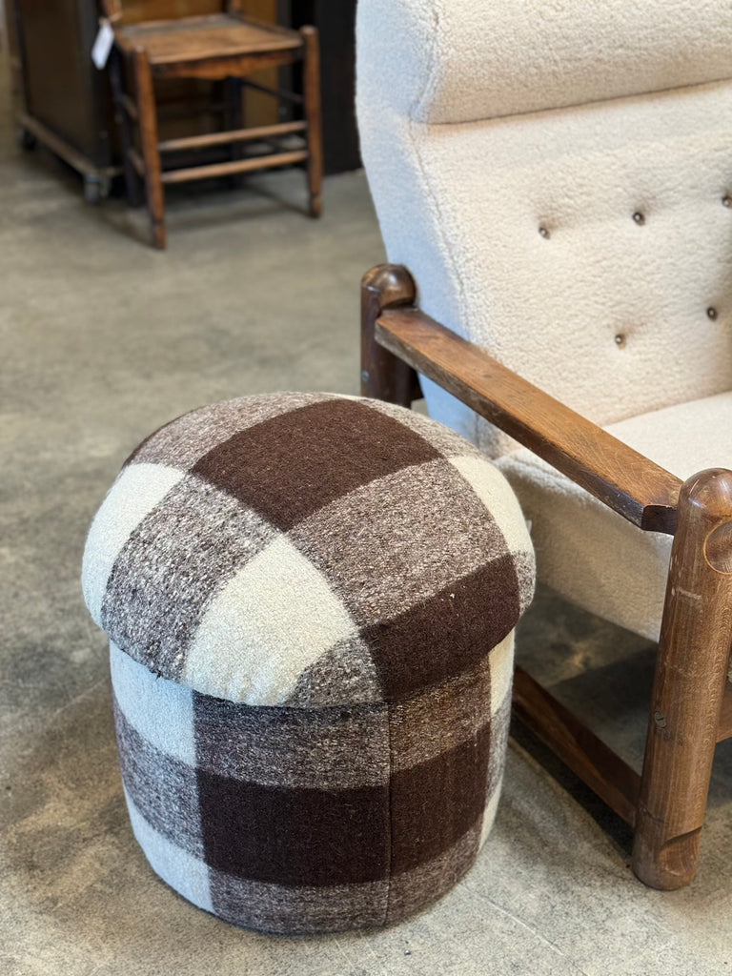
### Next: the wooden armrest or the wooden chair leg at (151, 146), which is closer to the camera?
the wooden armrest

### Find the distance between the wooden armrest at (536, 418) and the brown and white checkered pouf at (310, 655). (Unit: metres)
0.39 meters

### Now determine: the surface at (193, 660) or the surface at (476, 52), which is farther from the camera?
the surface at (476, 52)

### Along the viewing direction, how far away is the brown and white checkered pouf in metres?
1.55 meters

